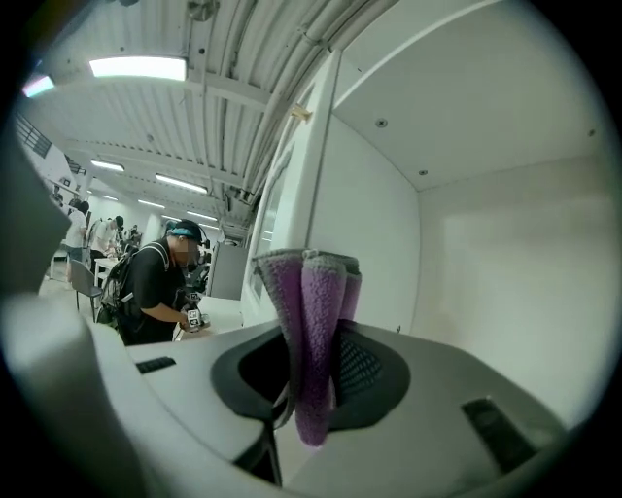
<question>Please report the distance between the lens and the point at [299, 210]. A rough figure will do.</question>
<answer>Maybe 12 centimeters.</answer>
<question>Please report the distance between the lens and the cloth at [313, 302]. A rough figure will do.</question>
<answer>Maybe 9 centimeters.</answer>
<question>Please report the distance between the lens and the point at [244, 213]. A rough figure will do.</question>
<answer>Maybe 396 centimeters.</answer>
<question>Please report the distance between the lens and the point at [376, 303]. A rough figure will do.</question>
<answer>Maybe 17 centimeters.</answer>
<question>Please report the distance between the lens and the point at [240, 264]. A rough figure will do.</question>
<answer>Maybe 229 centimeters.</answer>
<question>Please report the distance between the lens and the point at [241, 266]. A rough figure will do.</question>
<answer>Maybe 229 centimeters.</answer>
